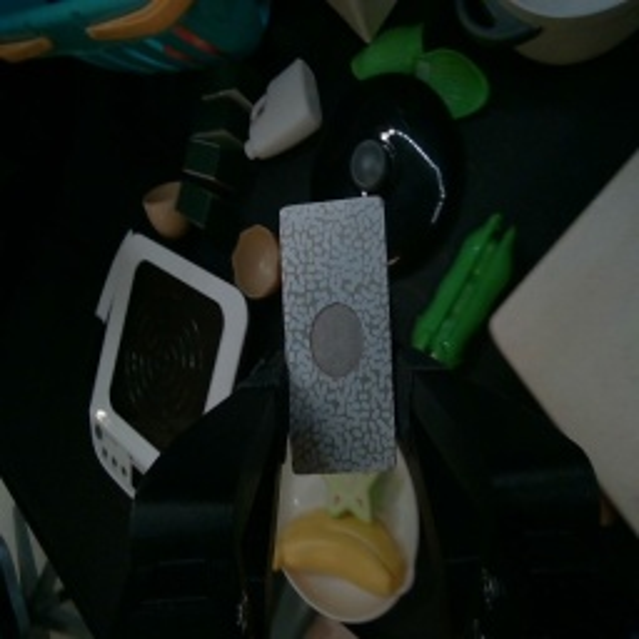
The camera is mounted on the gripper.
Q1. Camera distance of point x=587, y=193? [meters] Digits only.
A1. 0.231

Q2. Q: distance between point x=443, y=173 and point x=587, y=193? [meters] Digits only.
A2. 0.084

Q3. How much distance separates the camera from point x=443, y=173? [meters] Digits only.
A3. 0.260

